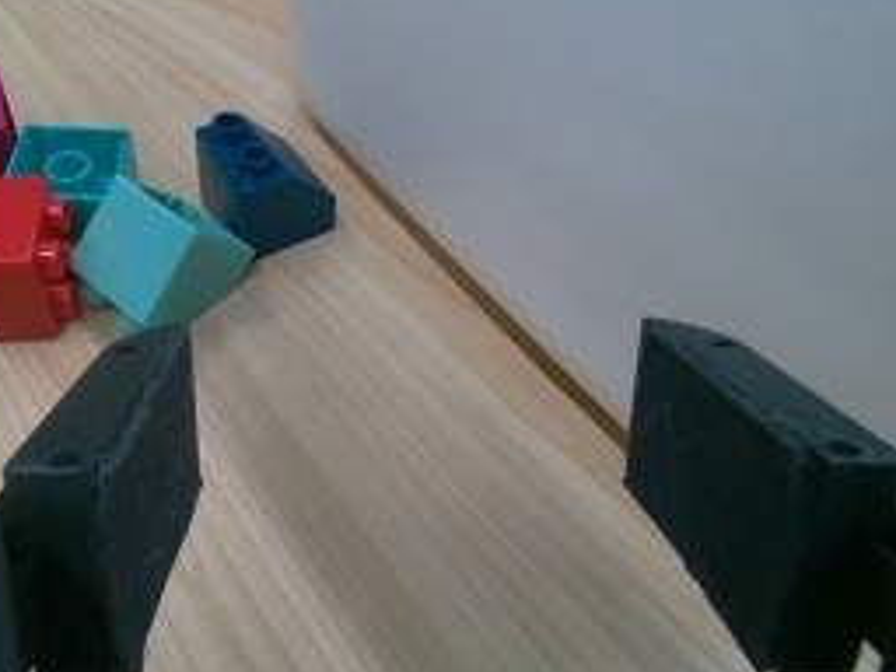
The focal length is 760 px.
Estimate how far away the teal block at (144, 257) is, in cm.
20.2
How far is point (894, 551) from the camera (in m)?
0.069
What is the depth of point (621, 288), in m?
0.171
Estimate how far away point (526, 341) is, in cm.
22.0
